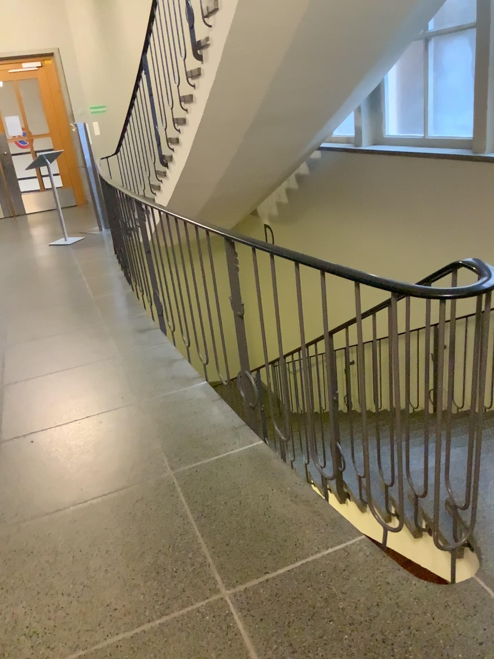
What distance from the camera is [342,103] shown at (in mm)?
4473

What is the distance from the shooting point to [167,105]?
480 centimetres

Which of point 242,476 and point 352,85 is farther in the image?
point 352,85

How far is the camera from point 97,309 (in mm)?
4320

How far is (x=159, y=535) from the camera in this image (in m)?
1.93

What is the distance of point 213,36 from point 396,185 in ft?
7.03

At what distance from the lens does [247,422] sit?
2549mm

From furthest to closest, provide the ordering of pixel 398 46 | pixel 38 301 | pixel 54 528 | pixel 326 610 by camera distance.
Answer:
pixel 38 301 → pixel 398 46 → pixel 54 528 → pixel 326 610

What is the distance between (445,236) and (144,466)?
3.33m

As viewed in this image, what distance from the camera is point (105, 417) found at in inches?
108

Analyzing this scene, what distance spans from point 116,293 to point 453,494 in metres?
3.25

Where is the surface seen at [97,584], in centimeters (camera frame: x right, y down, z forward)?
(-48, 84, 176)

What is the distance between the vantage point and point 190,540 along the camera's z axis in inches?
74.4

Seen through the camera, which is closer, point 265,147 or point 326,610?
point 326,610

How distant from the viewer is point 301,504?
200 centimetres

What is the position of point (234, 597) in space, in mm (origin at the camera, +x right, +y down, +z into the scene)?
(-35, 829, 1647)

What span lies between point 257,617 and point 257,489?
0.57 meters

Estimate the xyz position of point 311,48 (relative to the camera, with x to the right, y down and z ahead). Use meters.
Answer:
(0.43, -1.78, 3.56)

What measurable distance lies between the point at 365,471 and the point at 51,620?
1099 millimetres

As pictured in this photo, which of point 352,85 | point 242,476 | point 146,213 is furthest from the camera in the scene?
point 352,85

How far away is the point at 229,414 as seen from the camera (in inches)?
104

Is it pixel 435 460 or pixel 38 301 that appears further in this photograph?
pixel 38 301

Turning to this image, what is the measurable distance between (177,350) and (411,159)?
2689 millimetres
